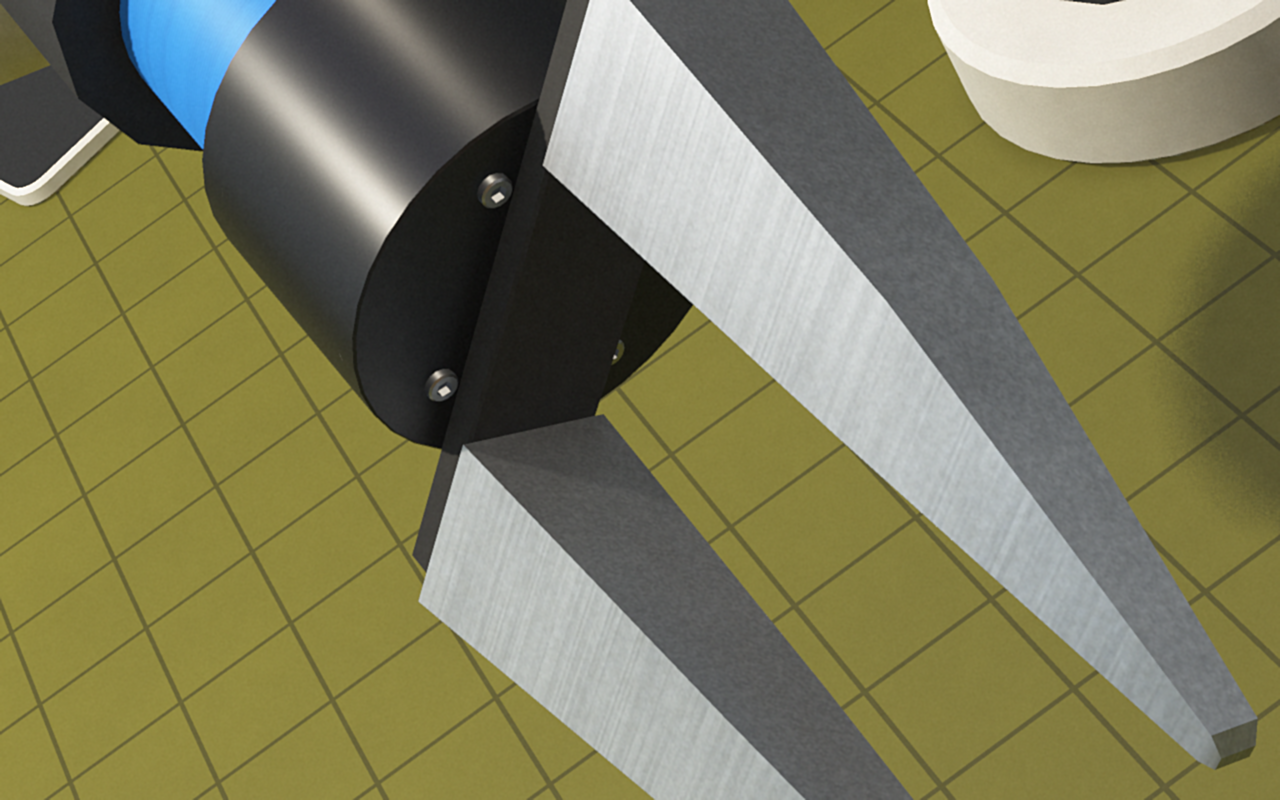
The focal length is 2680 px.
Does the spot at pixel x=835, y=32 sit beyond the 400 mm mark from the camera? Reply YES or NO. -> YES.
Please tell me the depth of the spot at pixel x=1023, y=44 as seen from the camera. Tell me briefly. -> 689 mm.
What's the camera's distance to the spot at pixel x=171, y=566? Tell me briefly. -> 760 mm from the camera.
